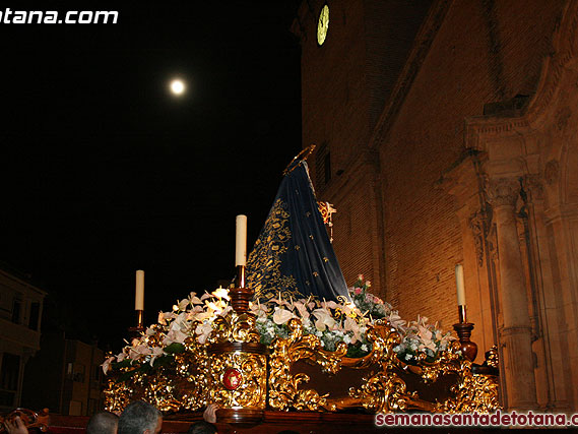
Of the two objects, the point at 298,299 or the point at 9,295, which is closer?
the point at 298,299

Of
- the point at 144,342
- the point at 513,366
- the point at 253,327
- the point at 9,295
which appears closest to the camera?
the point at 253,327

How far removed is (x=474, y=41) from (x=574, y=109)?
503cm

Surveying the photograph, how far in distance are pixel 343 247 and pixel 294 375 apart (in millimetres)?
14977

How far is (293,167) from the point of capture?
5894 mm

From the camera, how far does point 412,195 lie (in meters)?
15.0

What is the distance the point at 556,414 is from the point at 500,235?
8.23 feet

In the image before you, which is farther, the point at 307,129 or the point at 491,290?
the point at 307,129

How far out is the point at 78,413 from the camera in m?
37.2

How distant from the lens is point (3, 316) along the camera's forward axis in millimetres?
28648

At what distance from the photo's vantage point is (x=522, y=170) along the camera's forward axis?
29.2 feet

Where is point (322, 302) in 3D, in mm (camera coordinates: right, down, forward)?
(240, 611, 4643)

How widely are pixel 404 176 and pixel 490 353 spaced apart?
35.0 ft

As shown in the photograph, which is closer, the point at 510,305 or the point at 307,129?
the point at 510,305

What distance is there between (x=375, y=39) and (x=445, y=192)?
683 cm

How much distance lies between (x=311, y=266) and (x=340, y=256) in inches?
551

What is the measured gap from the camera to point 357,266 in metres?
17.9

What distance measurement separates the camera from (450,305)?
496 inches

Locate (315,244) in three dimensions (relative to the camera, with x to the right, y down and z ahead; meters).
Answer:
(0.22, 0.23, 5.34)

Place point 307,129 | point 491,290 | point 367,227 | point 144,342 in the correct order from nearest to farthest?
1. point 144,342
2. point 491,290
3. point 367,227
4. point 307,129

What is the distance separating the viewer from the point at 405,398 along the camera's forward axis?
4238mm

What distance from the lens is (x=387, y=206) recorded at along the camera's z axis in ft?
54.7

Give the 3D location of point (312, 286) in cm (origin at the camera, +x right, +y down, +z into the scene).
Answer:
(18, 54, 509)
